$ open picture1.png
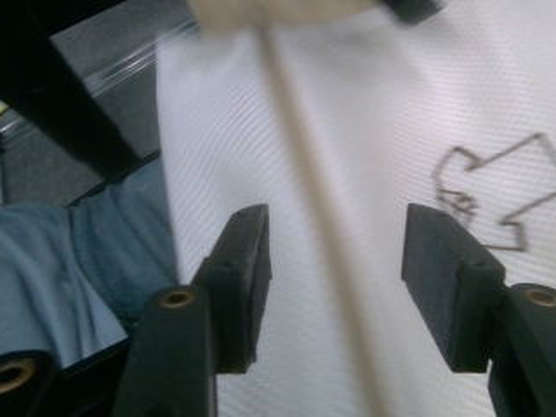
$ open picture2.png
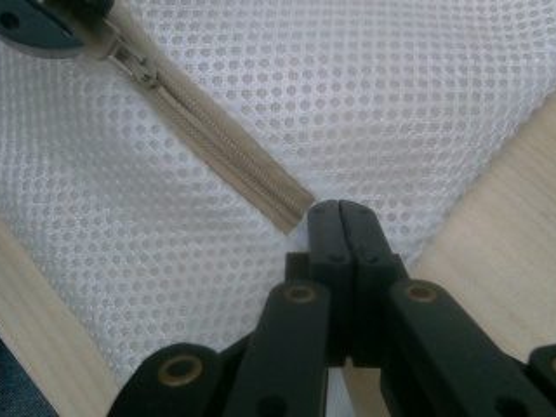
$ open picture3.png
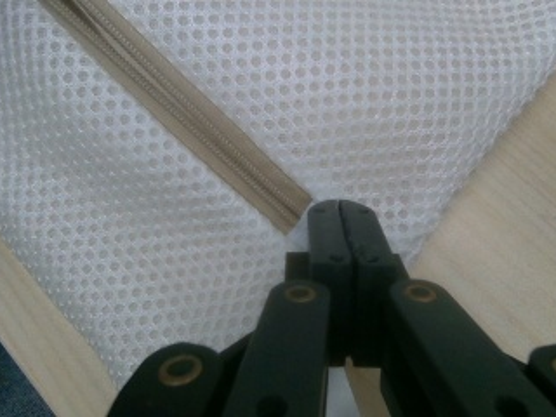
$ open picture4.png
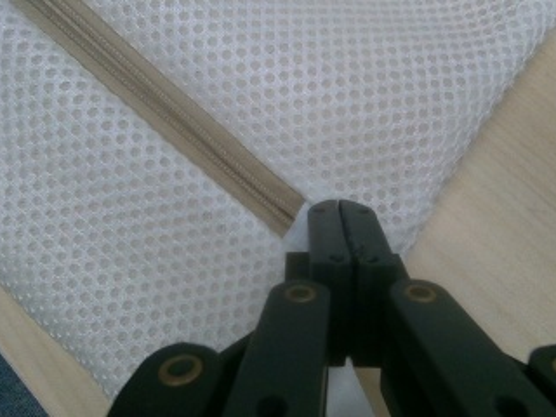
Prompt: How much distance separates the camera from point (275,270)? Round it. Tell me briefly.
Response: 10 centimeters, roughly.

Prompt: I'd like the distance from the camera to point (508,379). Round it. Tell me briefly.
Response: Somewhere near 5 centimeters.

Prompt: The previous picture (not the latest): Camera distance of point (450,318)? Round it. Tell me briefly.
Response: About 6 centimeters from the camera.

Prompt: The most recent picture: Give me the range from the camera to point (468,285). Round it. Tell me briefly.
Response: Its depth is about 12 centimeters.

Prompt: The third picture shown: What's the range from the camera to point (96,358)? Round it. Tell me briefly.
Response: The camera is 12 centimeters from point (96,358).

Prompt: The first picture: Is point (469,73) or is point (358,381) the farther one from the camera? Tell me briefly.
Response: Point (469,73) sits farther back.

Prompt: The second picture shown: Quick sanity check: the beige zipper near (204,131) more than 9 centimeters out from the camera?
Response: Yep.

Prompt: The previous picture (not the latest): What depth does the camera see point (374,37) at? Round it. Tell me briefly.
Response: Roughly 11 centimeters from the viewpoint.

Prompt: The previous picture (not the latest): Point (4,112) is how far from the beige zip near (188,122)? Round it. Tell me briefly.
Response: About 5 centimeters apart.

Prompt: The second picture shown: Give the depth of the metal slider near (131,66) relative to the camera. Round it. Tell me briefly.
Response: Roughly 12 centimeters.

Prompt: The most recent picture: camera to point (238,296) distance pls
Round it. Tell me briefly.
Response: Looks like 10 centimeters.

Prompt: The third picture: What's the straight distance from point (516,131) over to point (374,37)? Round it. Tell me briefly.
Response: ~5 centimeters

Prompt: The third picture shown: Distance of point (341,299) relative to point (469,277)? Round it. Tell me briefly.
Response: Around 6 centimeters, point to point.

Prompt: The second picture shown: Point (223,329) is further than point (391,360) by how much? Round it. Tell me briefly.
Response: 3 centimeters.

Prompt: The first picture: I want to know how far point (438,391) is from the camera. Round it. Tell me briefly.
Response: Its depth is about 16 centimeters.

